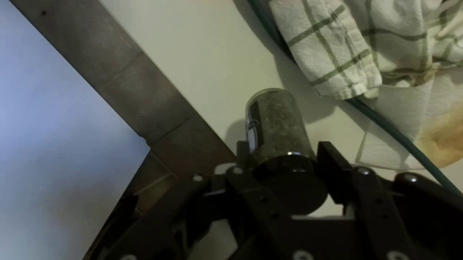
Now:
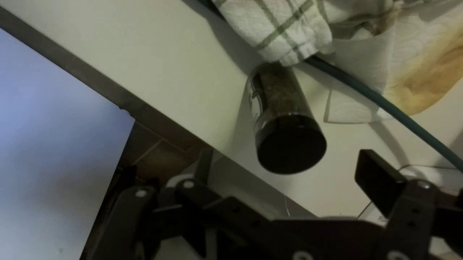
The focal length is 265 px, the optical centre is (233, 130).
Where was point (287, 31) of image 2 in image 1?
[345, 71]
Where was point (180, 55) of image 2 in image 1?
[243, 81]
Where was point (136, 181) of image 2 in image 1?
[134, 212]
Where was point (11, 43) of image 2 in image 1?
[58, 62]
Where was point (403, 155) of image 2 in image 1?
hidden
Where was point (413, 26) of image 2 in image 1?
[445, 86]
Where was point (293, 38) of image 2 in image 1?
[349, 77]
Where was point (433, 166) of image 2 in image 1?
hidden
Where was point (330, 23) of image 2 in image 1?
[380, 70]
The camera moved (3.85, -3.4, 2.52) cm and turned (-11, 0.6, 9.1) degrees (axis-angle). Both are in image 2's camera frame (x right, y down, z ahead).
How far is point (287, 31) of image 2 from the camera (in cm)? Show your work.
In image 1: (345, 71)
Lens distortion: small
Without the rotation = (345, 71) rotated by (11, -0.6, -9.1) degrees = (334, -3)
Shift in x = 334 - 287 = 47 px
Pixels from centre = 334 - 233 = 101 px
Depth = (focal length × move right - pixels from centre × move ahead) / shift = (265 × 3.85 - 101 × 2.52) / 47 = (1020.25 - 254.52) / 47 = 765.73 / 47 = 16.3 cm
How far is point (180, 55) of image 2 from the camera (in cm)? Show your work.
In image 1: (243, 81)
Lens distortion: small
Without the rotation = (243, 81) rotated by (11, -0.6, -9.1) degrees = (228, 25)
Shift in x = 228 - 180 = 48 px
Pixels from centre = 228 - 233 = -5 px
Depth = (focal length × move right - pixels from centre × move ahead) / shift = (265 × 3.85 - (-5) × 2.52) / 48 = (1020.25 - (-12.6)) / 48 = 1032.85 / 48 = 21.5 cm
